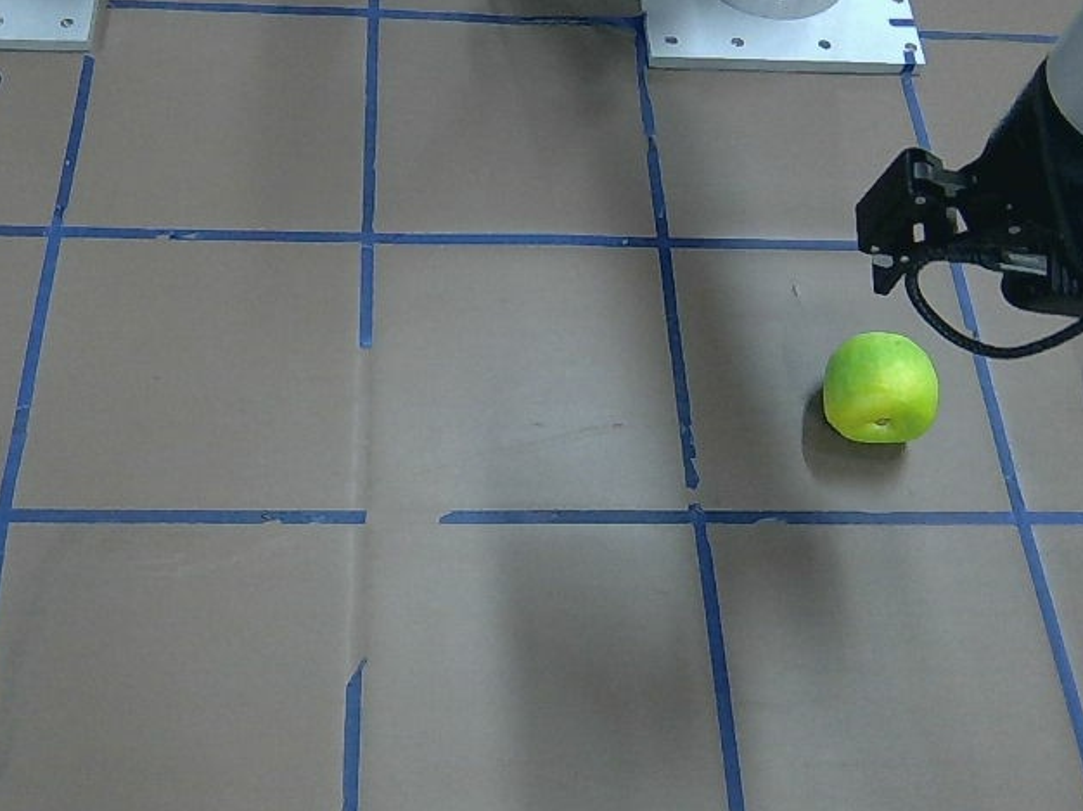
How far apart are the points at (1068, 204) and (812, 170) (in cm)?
48.8
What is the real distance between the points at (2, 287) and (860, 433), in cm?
65.9
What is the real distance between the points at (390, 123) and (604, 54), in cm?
21.0
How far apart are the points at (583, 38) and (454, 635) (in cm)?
55.8
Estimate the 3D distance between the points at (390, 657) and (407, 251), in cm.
32.2
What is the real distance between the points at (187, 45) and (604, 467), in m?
0.524
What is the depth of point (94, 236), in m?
0.956
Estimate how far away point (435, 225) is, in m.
0.979
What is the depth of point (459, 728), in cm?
78.2
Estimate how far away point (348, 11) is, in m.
1.087
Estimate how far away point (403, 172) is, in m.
1.001
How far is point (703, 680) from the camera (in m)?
0.805
